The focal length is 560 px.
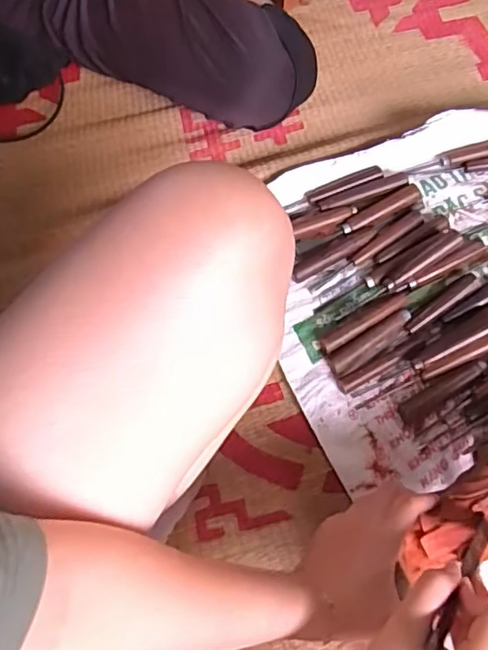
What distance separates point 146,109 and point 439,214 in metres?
0.44

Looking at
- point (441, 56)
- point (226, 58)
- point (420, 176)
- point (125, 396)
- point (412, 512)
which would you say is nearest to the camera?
point (125, 396)

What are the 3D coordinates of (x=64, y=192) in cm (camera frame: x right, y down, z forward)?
(-24.1, -18.2, 75.9)

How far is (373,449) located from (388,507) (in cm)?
11.2

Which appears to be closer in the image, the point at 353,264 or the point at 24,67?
the point at 353,264

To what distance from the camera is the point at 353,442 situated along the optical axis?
60.8cm

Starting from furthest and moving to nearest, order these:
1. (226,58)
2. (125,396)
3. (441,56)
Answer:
(441,56), (226,58), (125,396)

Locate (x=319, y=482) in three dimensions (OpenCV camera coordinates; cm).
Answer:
(7.8, 15.4, 60.1)

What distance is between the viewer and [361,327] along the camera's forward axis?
634 millimetres

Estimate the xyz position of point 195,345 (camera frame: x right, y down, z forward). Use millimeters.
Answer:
(-27, 9, 330)

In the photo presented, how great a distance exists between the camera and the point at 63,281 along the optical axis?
329 mm

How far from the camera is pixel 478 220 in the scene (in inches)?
26.61

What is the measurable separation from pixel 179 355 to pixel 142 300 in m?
0.04

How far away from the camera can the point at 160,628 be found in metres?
0.35

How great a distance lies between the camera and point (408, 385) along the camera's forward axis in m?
0.62

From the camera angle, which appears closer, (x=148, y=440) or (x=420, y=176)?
(x=148, y=440)

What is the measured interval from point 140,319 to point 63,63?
2.146 ft

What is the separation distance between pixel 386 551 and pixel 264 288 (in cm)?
25.8

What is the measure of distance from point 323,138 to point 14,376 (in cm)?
55.6

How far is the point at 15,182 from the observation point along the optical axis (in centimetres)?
76.9

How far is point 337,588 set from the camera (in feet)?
1.52

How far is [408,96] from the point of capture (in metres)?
0.76

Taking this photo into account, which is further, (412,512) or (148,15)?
(148,15)
